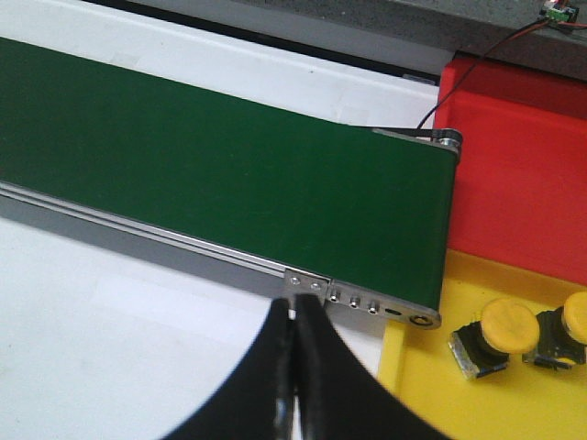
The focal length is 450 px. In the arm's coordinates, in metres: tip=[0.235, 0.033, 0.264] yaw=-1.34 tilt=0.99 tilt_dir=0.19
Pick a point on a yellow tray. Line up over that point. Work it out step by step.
Yellow tray: at (526, 401)
Spot straight below the gripper: below the image
Offset right in the image ≈ 0.187 m
Offset up in the image ≈ 0.043 m
Image right, in the arm's axes = (cos(yaw), sin(yaw)) = (cos(-1.34), sin(-1.34)) = (0.229, -0.973)
Image up, in the arm's axes = (-sin(yaw), cos(yaw)) = (0.973, 0.229)
Move = offset right × image right + offset up × image up = 0.187 × (0.229, -0.973) + 0.043 × (0.973, 0.229) = (0.085, -0.172) m
Goal = tip + move = (0.235, 0.033) + (0.085, -0.172) = (0.320, -0.139) m
Length of the move = √(0.085² + (-0.172)²) = 0.192 m
Already lined up (within 0.02 m)? 0.192 ≥ 0.02, so no
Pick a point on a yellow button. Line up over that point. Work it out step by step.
Yellow button: at (510, 327)
Spot straight below the gripper: below the image
Offset right in the image ≈ 0.150 m
Offset up in the image ≈ 0.072 m
Image right, in the arm's axes = (cos(yaw), sin(yaw)) = (cos(-1.34), sin(-1.34)) = (0.229, -0.973)
Image up, in the arm's axes = (-sin(yaw), cos(yaw)) = (0.973, 0.229)
Move = offset right × image right + offset up × image up = 0.150 × (0.229, -0.973) + 0.072 × (0.973, 0.229) = (0.104, -0.129) m
Goal = tip + move = (0.235, 0.033) + (0.104, -0.129) = (0.339, -0.096) m
Length of the move = √(0.104² + (-0.129)²) = 0.166 m
Already lined up (within 0.02 m)? 0.166 ≥ 0.02, so no
